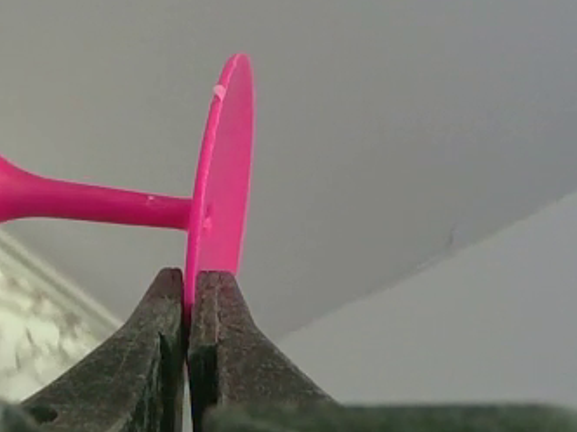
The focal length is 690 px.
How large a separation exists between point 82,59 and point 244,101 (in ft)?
1.615

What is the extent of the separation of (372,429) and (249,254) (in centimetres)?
70.7

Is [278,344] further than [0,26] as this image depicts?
Yes

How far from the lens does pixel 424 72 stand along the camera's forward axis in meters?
0.574

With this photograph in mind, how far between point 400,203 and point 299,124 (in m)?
0.127

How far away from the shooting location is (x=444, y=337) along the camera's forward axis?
0.628 metres

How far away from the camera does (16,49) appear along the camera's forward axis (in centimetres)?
61.4

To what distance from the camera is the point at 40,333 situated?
737 mm

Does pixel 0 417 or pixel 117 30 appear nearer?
pixel 0 417

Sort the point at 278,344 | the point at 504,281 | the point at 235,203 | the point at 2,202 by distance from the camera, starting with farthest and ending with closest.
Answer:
the point at 278,344, the point at 504,281, the point at 235,203, the point at 2,202

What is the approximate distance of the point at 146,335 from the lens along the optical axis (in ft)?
0.331

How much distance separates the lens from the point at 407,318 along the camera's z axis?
680 mm

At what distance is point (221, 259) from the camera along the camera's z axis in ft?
0.549

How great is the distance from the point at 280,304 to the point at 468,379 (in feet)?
0.851

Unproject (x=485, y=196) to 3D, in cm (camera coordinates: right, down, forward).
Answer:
(17.9, -1.8, 64.6)

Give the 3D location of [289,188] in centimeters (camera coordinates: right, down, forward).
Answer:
(0.0, -2.8, 67.4)

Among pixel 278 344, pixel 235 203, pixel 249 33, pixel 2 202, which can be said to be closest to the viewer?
pixel 2 202

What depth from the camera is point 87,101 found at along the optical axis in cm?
64.1

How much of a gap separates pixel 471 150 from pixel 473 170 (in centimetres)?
2.3

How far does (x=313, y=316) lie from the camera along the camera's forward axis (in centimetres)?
78.7

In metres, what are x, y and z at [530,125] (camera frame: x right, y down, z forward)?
(0.203, -0.077, 0.593)

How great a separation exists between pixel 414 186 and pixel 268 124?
148 millimetres

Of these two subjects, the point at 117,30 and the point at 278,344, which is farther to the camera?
the point at 278,344
